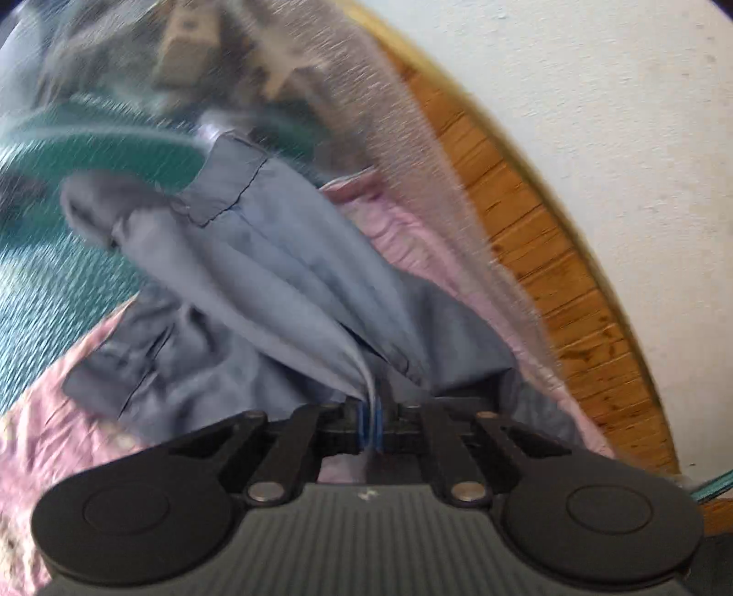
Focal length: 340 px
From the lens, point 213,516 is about 0.05 meters away.
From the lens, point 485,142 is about 0.45 meters away.
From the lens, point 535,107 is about 0.40 meters away.
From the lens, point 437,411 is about 0.10 meters away.
